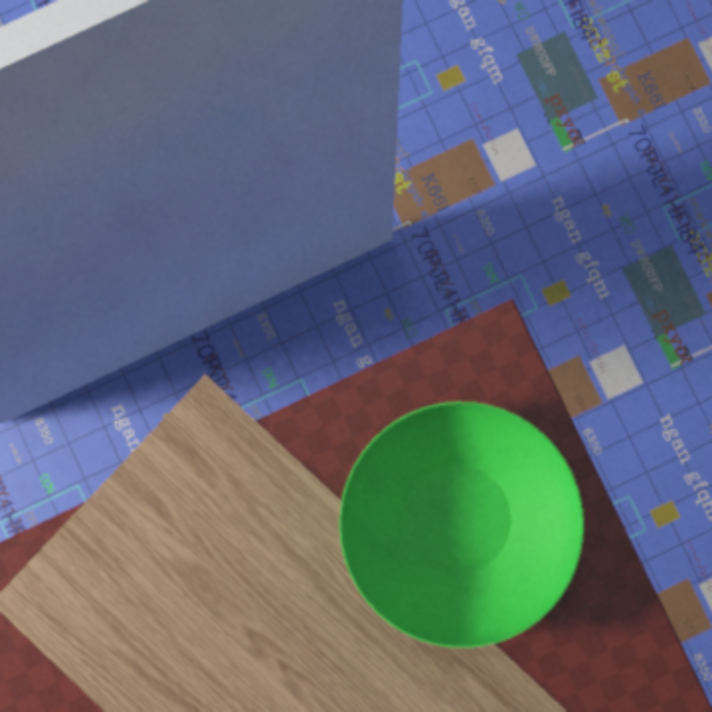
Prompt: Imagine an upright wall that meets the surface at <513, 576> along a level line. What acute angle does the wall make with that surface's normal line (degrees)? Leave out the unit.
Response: 31

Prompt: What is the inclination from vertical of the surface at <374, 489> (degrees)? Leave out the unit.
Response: 54

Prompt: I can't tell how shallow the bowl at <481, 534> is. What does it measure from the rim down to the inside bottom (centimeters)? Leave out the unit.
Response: 4.2

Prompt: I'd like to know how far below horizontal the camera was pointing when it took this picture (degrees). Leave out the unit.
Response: 86

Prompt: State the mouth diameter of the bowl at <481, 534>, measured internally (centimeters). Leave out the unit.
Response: 15.9

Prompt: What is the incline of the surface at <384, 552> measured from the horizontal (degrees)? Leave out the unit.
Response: 32

